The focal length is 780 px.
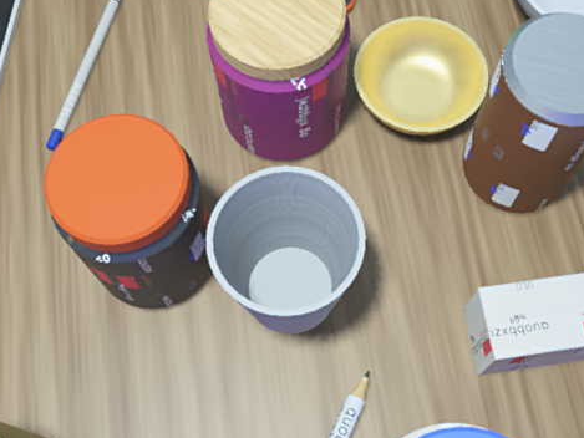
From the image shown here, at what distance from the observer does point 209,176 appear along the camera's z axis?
19.56 inches

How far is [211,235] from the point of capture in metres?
0.388

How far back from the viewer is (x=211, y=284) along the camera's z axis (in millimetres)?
470

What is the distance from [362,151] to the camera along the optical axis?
501 millimetres

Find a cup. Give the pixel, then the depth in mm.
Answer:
(285, 245), 471 mm

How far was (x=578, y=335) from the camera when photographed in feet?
1.331

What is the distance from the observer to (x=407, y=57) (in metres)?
0.518

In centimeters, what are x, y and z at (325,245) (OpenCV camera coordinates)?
(1.9, 1.5, 45.1)

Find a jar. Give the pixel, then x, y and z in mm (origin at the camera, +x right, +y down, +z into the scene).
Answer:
(131, 209), at (-75, -4, 368)

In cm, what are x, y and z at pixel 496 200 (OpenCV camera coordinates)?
(12.4, -1.1, 47.1)

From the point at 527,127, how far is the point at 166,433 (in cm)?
25.6

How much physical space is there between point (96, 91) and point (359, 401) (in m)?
0.266

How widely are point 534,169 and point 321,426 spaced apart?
0.604 ft

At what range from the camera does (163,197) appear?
370 mm

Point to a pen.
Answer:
(85, 70)

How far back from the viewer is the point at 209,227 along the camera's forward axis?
0.390 meters
